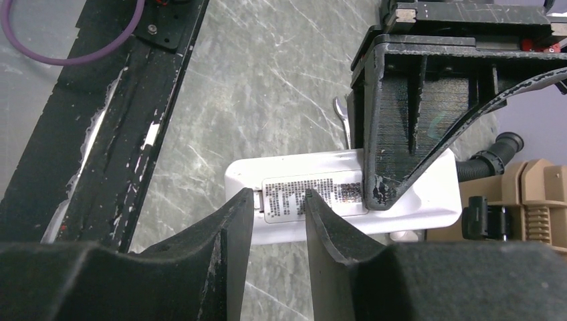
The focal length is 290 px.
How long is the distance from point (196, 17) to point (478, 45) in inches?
15.12

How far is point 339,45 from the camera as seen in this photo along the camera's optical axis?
53.3 cm

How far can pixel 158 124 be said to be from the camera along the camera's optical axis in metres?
0.369

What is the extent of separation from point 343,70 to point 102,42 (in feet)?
1.214

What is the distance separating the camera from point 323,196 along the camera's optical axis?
6.07 inches

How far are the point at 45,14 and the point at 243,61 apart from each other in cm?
24.0

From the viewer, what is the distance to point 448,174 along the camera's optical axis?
0.525 ft

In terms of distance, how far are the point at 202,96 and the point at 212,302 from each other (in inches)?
14.45

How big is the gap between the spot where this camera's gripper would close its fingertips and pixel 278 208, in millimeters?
8

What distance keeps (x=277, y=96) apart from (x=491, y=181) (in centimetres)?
34.9

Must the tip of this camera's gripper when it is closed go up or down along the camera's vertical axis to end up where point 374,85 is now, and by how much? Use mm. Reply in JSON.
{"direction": "up", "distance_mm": 55}

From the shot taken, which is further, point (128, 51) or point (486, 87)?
point (128, 51)

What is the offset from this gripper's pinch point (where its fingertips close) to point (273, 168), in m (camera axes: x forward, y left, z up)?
(0.008, 0.003, 0.014)

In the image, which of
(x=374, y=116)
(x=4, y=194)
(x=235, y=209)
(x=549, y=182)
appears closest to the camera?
(x=235, y=209)

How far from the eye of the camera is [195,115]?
39.3 centimetres

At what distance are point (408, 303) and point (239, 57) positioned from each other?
451 millimetres

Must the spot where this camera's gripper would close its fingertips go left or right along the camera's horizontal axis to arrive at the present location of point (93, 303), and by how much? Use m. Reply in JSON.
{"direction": "left", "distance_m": 0.017}

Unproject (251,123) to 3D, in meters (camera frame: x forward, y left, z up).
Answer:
(0.426, 0.054, 0.052)

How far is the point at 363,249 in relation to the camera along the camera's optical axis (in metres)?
0.074

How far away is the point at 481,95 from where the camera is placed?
0.151m

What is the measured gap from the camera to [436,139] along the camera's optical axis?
0.151 meters

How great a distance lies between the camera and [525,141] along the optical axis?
0.642 m

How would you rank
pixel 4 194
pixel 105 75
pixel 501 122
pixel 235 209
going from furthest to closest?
pixel 501 122 → pixel 105 75 → pixel 4 194 → pixel 235 209

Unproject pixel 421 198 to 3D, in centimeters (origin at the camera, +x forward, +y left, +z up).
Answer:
(15.5, -7.1, -2.1)

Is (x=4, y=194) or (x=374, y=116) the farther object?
(x=4, y=194)

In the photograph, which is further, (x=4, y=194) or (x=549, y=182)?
(x=549, y=182)

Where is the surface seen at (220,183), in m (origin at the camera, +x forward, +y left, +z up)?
(0.389, 0.092, -0.033)
